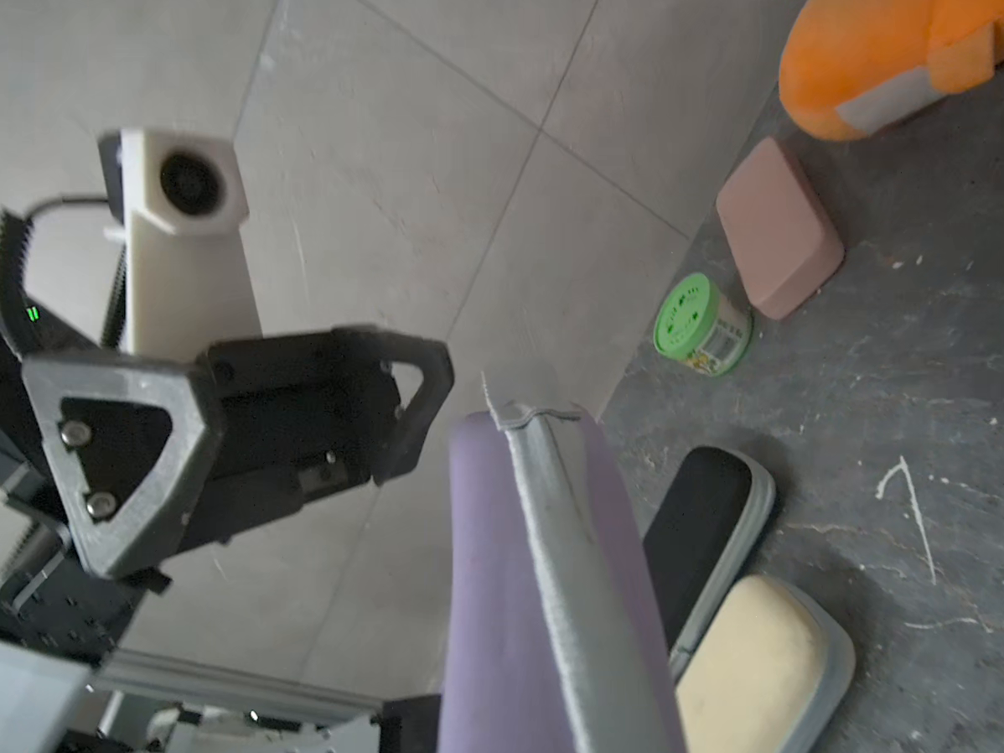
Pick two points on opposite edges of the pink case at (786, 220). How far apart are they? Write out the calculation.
Actual span ~ 7.6 cm
Opposite edges: (731, 251), (819, 203)
Span in pixels = sqrt((819 - 731)**2 + (251 - 203)**2) = 100 px
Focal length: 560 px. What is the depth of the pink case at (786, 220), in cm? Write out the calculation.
Depth = focal length * actual span / span in pixels = 560 * 7.6 / 100 = 42.6 cm
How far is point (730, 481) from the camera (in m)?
0.378
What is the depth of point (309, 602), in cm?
76.1
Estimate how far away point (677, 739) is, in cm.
7.8
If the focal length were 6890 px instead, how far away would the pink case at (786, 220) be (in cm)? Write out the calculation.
Depth = focal length * actual span / span in pixels = 6890 * 7.6 / 100 = 523.6 cm
